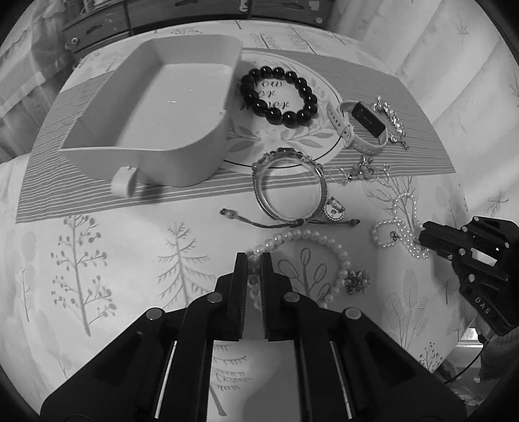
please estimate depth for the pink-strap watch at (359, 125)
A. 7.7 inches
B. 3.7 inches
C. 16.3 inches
A
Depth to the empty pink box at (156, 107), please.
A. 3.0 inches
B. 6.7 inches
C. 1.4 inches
B
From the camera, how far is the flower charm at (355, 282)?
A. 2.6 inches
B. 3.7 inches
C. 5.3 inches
C
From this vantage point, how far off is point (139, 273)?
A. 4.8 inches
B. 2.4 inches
A
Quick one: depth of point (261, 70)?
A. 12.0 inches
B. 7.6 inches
B
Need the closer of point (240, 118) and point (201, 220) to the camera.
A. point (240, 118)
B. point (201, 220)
B
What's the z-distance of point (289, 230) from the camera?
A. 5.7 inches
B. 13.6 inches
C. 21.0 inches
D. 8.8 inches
A
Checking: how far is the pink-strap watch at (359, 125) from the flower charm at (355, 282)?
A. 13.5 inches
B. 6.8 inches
B
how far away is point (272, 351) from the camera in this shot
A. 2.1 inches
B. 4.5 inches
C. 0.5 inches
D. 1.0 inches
B
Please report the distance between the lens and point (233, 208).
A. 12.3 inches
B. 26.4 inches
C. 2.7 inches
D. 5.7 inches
D
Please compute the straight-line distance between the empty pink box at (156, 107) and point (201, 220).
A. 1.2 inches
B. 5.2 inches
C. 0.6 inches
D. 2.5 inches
B
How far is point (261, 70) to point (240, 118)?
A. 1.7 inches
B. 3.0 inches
B
